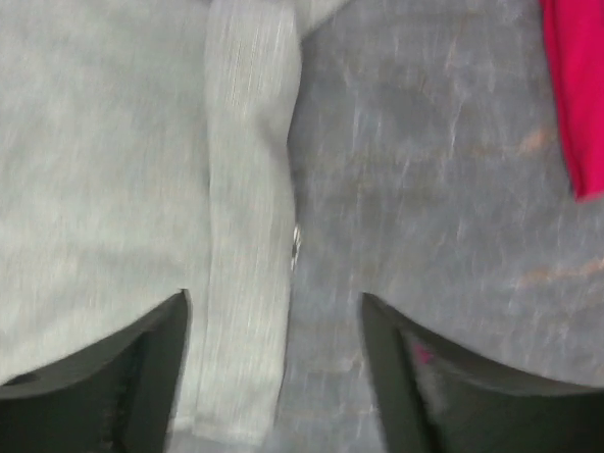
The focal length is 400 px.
my fingertips and the red cloth near (573, 22), less than 13 inches apart?
Answer: Yes.
